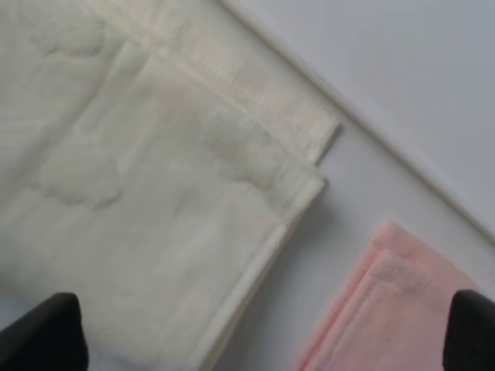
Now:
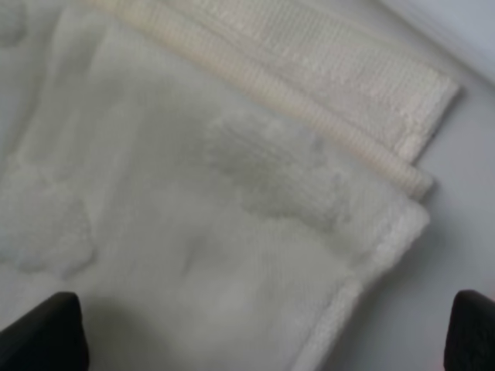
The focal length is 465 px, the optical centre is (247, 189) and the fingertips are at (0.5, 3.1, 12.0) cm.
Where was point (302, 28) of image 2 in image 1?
[255, 79]
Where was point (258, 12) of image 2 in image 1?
[231, 67]
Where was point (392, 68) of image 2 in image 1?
[304, 107]
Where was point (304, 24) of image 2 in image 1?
[256, 77]
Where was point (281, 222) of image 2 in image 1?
[240, 184]
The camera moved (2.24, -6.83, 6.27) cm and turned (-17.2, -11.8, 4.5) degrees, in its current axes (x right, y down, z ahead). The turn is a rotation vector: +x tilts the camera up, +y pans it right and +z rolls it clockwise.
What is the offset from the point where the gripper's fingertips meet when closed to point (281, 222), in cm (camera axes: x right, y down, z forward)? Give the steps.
In image 1: (240, 184)
Lens distortion: small
Corrected for the turn = (240, 184) rotated by (17.2, 11.8, -4.5) degrees = (333, 34)
Parallax in y = 34 - 222 = -188 px
Pixels from centre = 34 - 189 = -155 px
Depth = (focal length × move down - pixels from centre × move ahead) / parallax = (465 × (-6.83) - (-155) × 6.27) / (-188) = (-3175.95 - (-971.85)) / (-188) = -2204.1 / (-188) = 11.7 cm
Right of the camera = (x - centre x) × depth / focal length = (281 - 247) × 11.7 / 465 = 0.9 cm
Down from the camera = (y - centre y) × depth / focal length = (222 - 189) × 11.7 / 465 = 0.8 cm
Offset = (right, down, depth) - fingertips = (0.9, 0.8, 11.7) - (0.5, 3.1, 12.0) = (0.4, -2.3, -0.3) cm
Would the fingertips close on that exact spot? no
